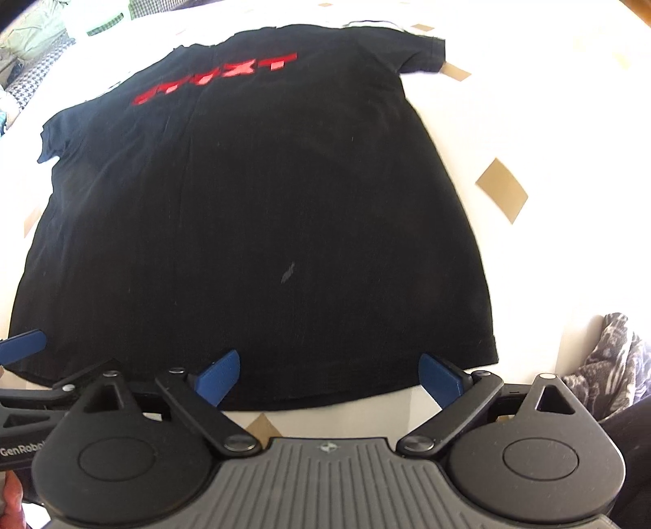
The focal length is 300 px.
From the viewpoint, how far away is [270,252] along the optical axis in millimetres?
222

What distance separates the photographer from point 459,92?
0.284 meters

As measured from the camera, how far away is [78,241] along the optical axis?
241 millimetres

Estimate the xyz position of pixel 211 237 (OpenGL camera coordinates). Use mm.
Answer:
(-93, 36, -228)

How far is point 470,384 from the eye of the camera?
0.297ft

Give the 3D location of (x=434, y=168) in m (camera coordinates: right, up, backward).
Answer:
(0.094, 0.101, -0.242)

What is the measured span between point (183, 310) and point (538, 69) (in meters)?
0.603

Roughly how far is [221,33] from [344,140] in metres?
0.502

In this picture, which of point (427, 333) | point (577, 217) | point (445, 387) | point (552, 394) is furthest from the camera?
point (577, 217)

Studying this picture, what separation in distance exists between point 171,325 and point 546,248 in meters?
0.319

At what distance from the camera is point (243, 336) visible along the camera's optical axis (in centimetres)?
20.3

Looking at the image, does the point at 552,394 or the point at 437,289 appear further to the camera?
the point at 437,289

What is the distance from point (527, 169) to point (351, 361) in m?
0.256

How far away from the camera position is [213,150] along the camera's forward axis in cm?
25.8

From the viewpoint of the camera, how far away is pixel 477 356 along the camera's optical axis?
18.7cm

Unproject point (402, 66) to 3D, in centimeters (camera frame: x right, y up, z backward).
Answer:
(9.5, 27.6, -30.5)

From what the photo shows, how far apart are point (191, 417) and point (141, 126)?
37.6 cm

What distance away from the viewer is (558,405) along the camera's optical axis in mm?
68

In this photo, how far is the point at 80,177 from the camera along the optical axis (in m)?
0.272

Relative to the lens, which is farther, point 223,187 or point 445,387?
point 223,187

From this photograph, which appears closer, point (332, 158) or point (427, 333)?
point (427, 333)

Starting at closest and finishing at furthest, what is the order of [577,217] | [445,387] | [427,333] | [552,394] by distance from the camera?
[552,394] < [445,387] < [427,333] < [577,217]

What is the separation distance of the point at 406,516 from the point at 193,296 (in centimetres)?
21.3
